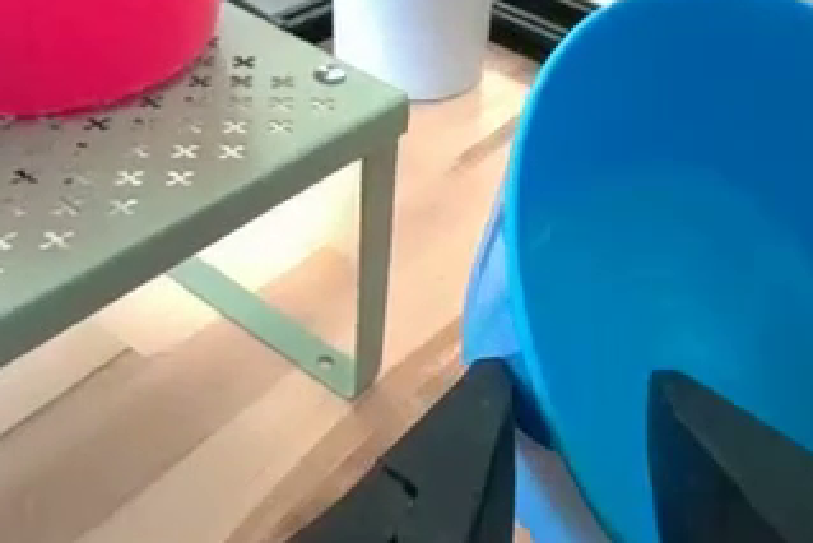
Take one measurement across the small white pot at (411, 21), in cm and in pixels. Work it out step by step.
Physical size ≈ 9.0 cm
Edges: (336, 3), (488, 21)
Apparent size = √((488 − 336)² + (21 − 3)²) = 153 px
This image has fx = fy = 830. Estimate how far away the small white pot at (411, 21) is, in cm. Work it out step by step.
Depth = focal length × physical size ÷ apparent size = 830 × 9.0 ÷ 153 = 48.8 cm
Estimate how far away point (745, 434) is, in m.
0.084
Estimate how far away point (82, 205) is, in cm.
18.6
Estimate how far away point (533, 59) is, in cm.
56.4
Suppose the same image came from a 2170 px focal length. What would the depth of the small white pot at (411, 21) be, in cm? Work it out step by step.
Depth = focal length × physical size ÷ apparent size = 2170 × 9.0 ÷ 153 = 127.6 cm
